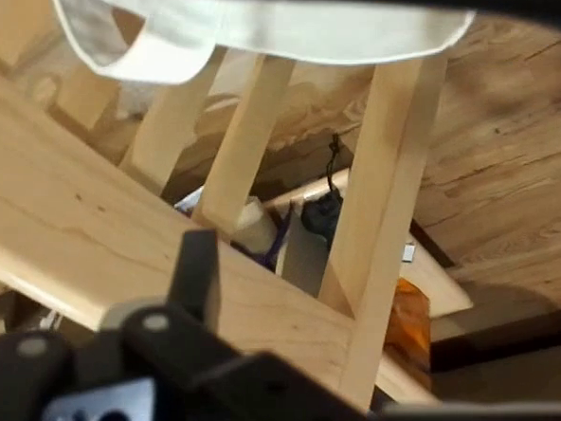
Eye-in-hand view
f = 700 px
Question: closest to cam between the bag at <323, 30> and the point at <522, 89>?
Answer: The bag at <323, 30>.

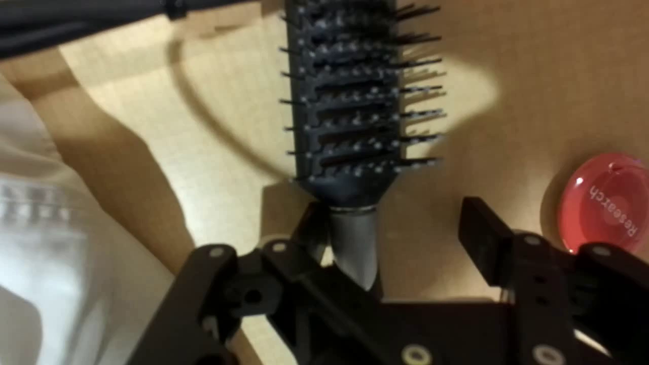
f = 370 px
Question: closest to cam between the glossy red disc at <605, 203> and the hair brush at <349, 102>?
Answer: The hair brush.

